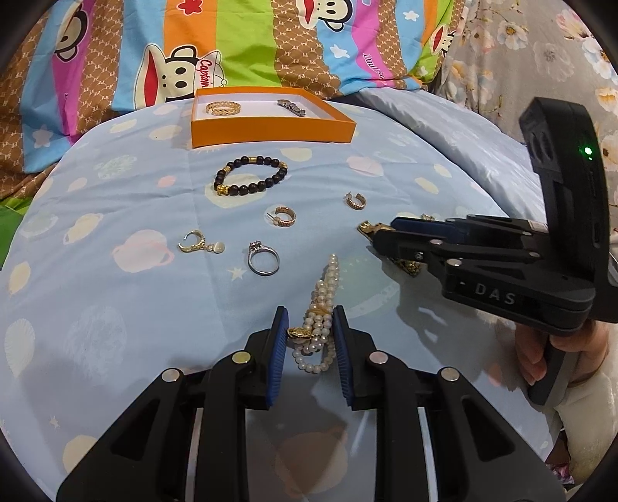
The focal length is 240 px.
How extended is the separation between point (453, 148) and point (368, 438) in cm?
46.5

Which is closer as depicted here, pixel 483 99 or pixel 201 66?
pixel 201 66

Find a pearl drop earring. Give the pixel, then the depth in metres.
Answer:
(201, 244), 0.149 metres

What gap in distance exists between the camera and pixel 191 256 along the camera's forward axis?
142mm

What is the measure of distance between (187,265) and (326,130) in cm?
23.3

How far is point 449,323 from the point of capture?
0.468 ft

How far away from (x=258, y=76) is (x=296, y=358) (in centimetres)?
60.0

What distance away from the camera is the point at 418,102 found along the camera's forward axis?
1.774 ft

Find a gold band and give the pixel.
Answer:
[223,107]

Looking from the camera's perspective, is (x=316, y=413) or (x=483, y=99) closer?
(x=316, y=413)

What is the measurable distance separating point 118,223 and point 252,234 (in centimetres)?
11.5

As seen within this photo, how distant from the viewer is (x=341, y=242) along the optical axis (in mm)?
174

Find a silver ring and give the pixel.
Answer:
[264, 260]

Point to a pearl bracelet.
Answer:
(323, 309)

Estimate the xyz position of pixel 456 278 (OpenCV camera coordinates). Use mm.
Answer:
(67, 13, 93)

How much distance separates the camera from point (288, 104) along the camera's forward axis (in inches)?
14.40

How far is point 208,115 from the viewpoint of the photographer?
29.9cm

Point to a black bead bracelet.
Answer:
(251, 175)

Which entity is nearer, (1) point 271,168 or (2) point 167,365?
(2) point 167,365

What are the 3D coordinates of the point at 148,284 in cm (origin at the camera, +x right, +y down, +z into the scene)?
(-9.9, 2.1, 12.2)

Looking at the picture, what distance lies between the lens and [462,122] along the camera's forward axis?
0.583m

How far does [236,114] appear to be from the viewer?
31.6 centimetres

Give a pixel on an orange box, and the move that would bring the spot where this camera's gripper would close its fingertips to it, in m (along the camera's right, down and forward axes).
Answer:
(270, 133), offset (-0.044, -0.171, 0.120)
